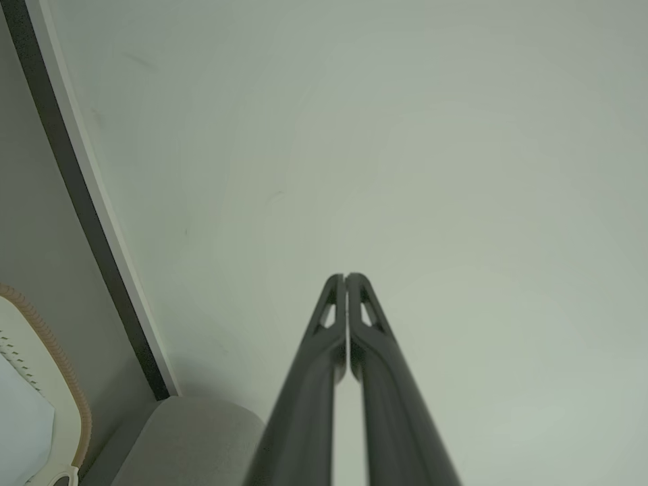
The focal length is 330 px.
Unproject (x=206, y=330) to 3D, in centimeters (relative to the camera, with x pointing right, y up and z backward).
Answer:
(-26.5, -19.7, -74.0)

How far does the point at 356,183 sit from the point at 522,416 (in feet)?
2.482

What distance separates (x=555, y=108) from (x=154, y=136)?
637 millimetres

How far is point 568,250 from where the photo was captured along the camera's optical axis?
588mm

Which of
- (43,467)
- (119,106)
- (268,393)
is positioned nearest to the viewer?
(43,467)

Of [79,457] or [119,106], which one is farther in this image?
[119,106]

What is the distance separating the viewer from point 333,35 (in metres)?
0.470

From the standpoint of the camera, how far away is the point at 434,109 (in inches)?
19.80

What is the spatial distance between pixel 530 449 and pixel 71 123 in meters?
1.301

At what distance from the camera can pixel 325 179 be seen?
1.849ft

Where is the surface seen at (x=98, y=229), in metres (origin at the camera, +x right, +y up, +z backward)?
(-0.428, 0.025, -0.633)

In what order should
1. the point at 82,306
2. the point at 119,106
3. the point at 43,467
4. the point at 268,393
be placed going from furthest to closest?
the point at 268,393 → the point at 82,306 → the point at 119,106 → the point at 43,467

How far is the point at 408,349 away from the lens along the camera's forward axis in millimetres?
723

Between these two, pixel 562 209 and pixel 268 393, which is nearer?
pixel 562 209

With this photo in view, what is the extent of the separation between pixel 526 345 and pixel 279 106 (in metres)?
0.703

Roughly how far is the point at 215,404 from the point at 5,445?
0.360 m

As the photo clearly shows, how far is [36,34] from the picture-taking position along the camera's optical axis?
486 millimetres

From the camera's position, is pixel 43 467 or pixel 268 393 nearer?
pixel 43 467

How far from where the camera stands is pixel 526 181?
0.541 metres

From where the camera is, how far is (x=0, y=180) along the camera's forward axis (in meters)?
0.483

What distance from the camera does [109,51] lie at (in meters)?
0.500

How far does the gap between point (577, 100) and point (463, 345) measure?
1.667ft

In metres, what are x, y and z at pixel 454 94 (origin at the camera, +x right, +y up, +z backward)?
(0.197, 0.224, -0.492)
